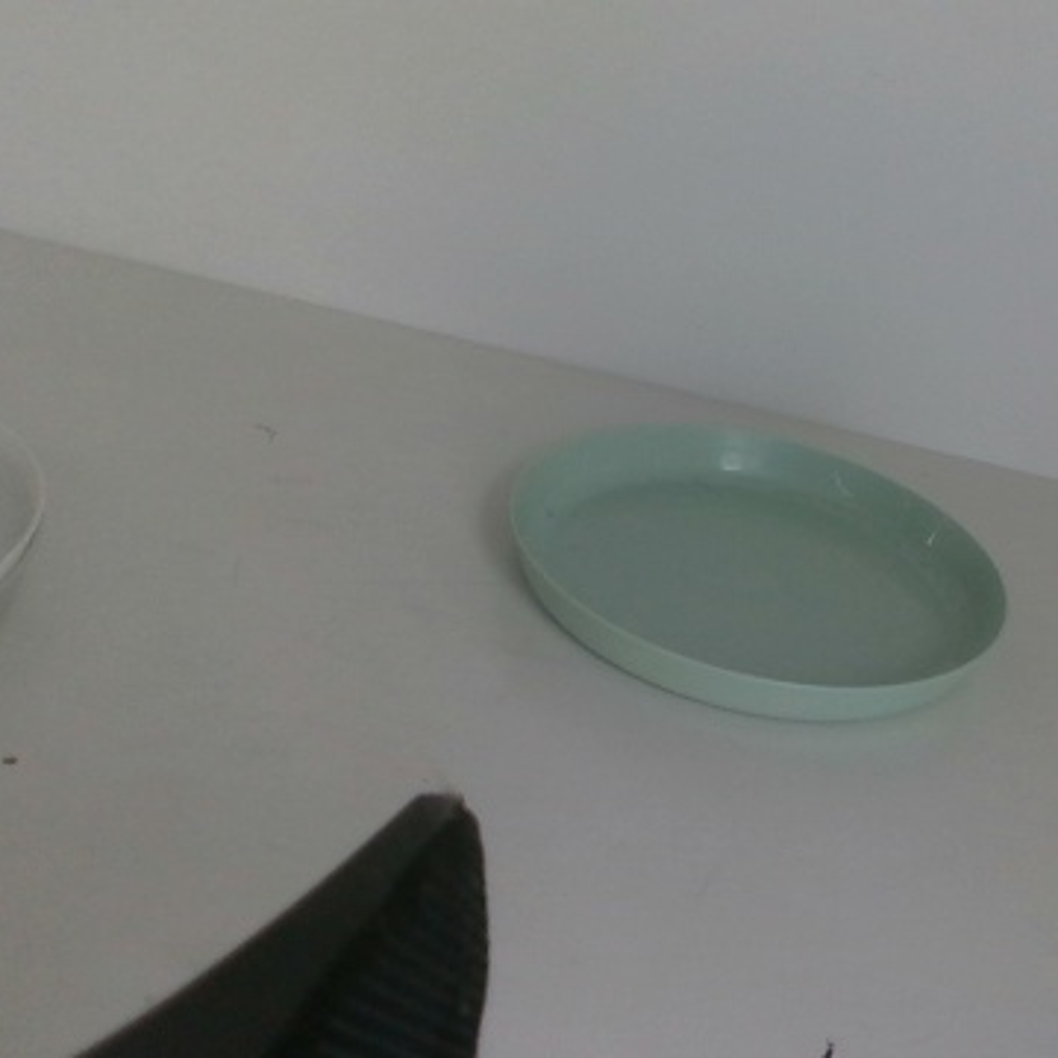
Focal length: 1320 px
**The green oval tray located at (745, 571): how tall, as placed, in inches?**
0.7

